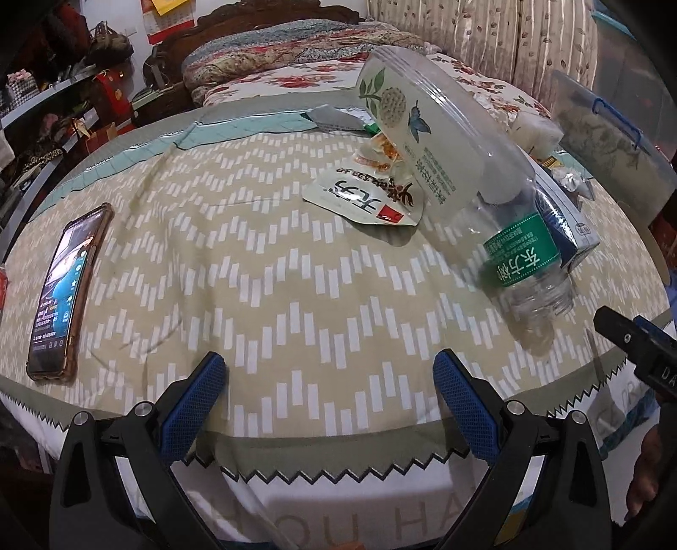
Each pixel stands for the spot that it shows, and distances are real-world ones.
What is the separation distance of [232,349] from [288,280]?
0.047m

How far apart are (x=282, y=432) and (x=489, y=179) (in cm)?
14.9

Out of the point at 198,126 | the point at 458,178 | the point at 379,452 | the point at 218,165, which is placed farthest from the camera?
the point at 198,126

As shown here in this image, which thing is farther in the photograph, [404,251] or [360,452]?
[404,251]

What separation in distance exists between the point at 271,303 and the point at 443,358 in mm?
87

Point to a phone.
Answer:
[64,292]

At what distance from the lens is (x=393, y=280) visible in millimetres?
138

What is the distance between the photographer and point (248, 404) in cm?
10.4

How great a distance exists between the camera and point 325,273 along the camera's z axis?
5.49 inches

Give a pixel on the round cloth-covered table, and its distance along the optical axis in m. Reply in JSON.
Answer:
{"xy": [262, 271], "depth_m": 0.141}

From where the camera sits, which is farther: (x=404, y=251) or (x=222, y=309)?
(x=404, y=251)

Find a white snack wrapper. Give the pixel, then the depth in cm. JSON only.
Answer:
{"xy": [368, 199], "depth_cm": 17.1}

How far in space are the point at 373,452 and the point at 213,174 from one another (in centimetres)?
23.5

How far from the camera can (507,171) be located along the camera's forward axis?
3.79 inches

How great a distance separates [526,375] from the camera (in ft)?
0.349

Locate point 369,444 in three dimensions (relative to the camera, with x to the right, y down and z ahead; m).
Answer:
(0.016, 0.068, 0.095)

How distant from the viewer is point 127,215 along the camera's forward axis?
15.8 cm

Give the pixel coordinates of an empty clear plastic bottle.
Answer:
(474, 178)

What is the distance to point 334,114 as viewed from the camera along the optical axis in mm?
225

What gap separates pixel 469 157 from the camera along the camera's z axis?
0.336 ft

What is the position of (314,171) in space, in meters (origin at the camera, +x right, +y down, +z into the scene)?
(-0.014, -0.091, 0.196)
